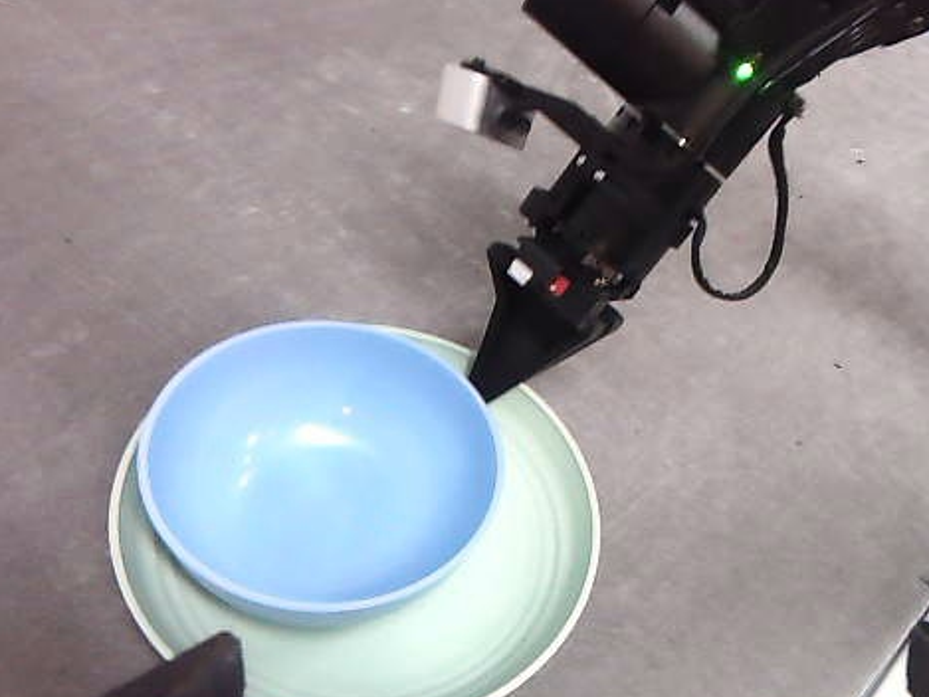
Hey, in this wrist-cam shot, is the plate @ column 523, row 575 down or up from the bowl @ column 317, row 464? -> down
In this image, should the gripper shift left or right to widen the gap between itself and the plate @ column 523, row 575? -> right
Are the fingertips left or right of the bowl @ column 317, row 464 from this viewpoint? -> right
